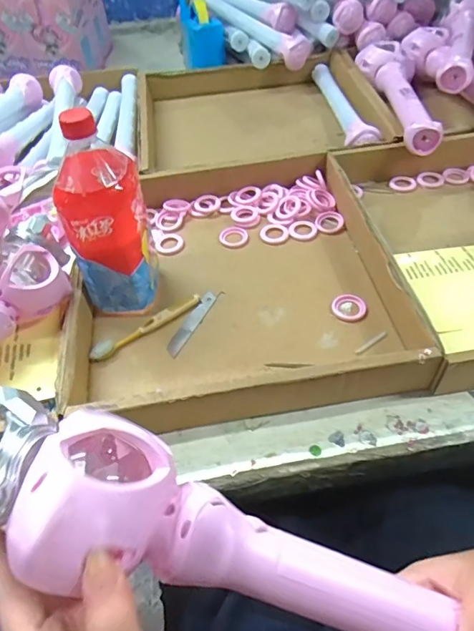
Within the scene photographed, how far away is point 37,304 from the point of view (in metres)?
0.477

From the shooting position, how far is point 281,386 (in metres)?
0.425

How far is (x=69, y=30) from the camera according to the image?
2.886ft

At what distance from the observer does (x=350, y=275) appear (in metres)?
0.582

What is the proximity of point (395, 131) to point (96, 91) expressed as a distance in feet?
1.779

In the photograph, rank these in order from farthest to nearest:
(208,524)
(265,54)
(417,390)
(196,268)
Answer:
(265,54), (196,268), (417,390), (208,524)

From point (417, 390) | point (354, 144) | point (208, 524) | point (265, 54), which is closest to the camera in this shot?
point (208, 524)

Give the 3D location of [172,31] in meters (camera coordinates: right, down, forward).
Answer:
(-0.154, -0.678, 1.133)

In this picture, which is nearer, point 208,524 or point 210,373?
point 208,524

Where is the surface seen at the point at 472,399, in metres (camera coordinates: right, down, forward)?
(0.229, 0.082, 0.463)

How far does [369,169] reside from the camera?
28.09 inches

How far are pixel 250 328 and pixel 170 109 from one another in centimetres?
53.7

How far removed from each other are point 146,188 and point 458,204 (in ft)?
1.424

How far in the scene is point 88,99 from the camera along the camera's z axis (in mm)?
877

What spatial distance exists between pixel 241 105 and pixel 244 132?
49 millimetres

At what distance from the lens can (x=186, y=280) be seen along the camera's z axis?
58.8cm

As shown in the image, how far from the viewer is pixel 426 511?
48.9cm

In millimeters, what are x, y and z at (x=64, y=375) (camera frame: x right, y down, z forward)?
(-159, 55, 437)

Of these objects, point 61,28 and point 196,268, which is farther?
point 61,28

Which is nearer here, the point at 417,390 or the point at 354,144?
the point at 417,390

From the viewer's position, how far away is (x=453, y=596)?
29.5cm

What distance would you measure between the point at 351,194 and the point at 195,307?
0.248 meters

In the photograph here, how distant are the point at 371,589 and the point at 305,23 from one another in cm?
92.7
